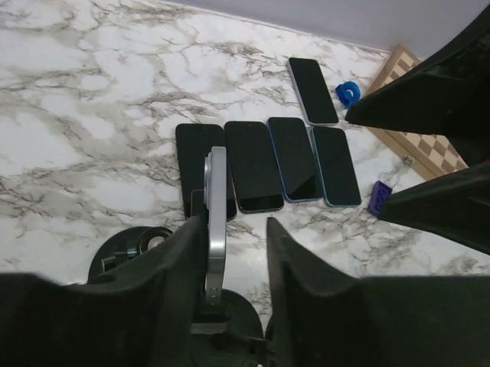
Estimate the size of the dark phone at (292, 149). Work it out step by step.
Real size ≈ 14.4 cm
Endpoints: (285, 117), (305, 200)
Size in pixels = sqrt((305 - 285)^2 + (200 - 117)^2) = 85 px
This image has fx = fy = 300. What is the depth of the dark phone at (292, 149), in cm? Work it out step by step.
Depth = focal length * real size / size in pixels = 300 * 14.4 / 85 = 50.8 cm
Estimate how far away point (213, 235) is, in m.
0.134
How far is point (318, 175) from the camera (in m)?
0.484
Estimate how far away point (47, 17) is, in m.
0.427
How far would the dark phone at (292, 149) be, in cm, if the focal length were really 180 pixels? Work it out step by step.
Depth = focal length * real size / size in pixels = 180 * 14.4 / 85 = 30.5 cm
